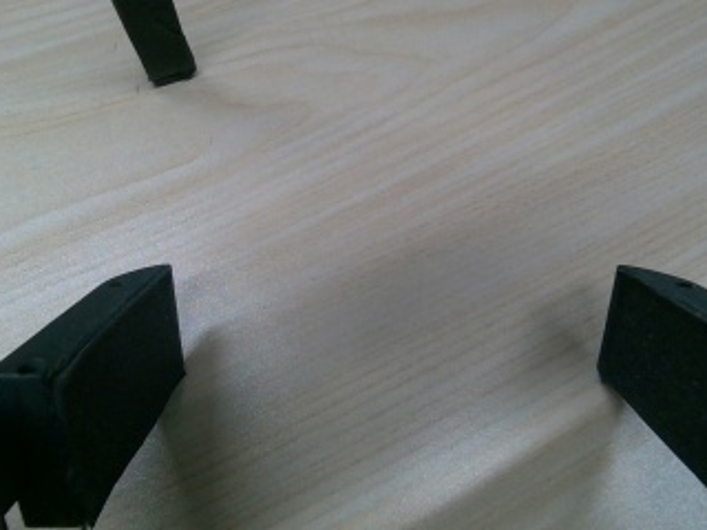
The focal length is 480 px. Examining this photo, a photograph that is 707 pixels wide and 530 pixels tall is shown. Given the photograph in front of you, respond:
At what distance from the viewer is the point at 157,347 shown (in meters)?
0.083

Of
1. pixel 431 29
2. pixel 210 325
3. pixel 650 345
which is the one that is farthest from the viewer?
pixel 431 29

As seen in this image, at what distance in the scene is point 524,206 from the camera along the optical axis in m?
0.127

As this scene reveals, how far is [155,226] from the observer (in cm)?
11.9

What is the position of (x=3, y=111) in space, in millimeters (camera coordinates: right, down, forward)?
(-100, -44, 135)

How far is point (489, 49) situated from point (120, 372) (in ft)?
0.474

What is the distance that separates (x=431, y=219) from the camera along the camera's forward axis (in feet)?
0.406

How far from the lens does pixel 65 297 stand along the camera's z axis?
108 mm

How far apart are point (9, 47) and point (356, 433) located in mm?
157

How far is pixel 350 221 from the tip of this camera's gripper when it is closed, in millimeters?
23

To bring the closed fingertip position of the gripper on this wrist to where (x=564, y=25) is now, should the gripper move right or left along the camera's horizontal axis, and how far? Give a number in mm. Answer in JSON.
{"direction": "right", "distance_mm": 63}

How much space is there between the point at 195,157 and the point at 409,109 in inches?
2.50

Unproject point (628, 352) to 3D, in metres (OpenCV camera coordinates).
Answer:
(0.047, 0.015, 0.082)

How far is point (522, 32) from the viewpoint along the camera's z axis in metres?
0.160

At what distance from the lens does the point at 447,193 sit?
128 mm

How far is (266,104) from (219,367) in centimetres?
7.9

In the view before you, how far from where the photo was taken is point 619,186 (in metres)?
0.131

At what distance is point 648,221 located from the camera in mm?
125

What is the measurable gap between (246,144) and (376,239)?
0.047 metres

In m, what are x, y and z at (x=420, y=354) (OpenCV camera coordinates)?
(0.015, 0.020, 0.107)

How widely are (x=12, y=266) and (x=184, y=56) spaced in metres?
0.070

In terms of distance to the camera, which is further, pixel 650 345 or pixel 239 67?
pixel 239 67

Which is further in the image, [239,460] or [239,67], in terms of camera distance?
[239,67]

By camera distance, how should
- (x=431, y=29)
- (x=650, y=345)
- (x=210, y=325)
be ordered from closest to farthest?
(x=650, y=345), (x=210, y=325), (x=431, y=29)

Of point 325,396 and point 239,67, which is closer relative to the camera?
point 325,396

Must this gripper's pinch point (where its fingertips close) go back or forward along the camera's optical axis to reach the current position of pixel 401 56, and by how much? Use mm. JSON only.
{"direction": "forward", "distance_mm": 39}

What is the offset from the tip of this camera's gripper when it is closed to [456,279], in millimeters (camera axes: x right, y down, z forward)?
(16, -4, 2)
